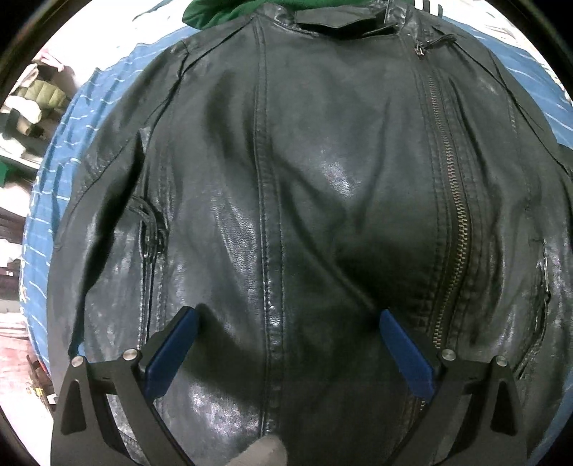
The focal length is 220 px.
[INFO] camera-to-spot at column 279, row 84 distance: 12 cm
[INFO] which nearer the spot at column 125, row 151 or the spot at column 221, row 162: The spot at column 221, row 162
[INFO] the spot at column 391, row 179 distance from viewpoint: 10 cm
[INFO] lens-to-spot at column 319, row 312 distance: 9 cm
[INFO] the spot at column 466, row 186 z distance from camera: 8 cm
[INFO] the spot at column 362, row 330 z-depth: 9 cm
